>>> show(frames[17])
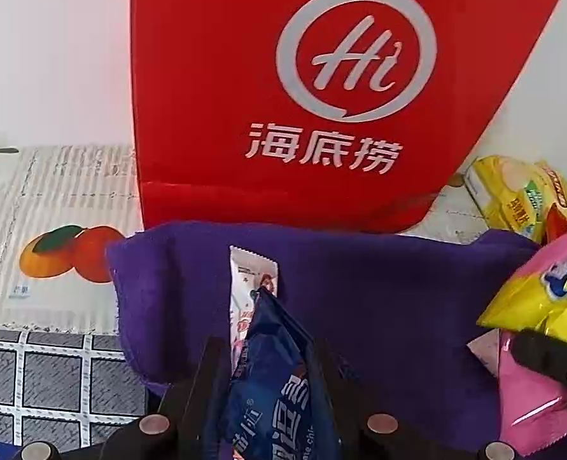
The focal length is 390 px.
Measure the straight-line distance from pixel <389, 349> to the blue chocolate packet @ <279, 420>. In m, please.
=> ~0.166 meters
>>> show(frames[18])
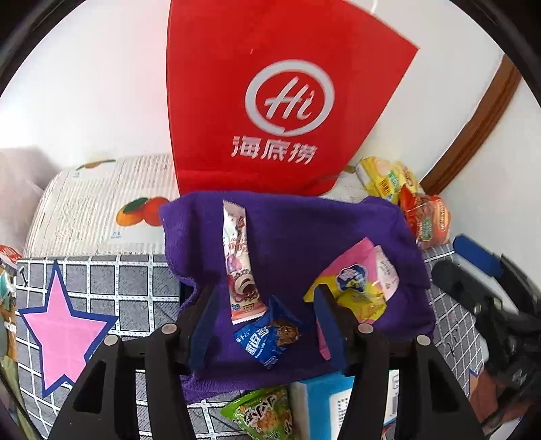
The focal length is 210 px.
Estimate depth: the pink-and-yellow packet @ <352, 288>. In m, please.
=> ~0.196 meters
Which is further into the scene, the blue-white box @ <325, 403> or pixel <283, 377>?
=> pixel <283, 377>
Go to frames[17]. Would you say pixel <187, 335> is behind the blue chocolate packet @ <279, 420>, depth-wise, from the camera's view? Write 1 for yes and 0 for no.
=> 1
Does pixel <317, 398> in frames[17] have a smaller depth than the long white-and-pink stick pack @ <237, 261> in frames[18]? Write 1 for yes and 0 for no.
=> 1
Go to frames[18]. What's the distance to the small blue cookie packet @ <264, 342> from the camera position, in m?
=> ~0.181 meters
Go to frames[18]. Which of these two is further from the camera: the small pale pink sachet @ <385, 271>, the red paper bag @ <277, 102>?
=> the small pale pink sachet
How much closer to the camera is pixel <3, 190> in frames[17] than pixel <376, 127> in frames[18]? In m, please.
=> 0.072 meters
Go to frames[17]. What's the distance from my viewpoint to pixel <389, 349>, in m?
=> ~0.253 meters
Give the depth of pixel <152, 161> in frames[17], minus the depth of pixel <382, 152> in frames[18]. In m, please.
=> -0.178 meters
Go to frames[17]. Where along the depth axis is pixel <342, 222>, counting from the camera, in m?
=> ~0.291 meters
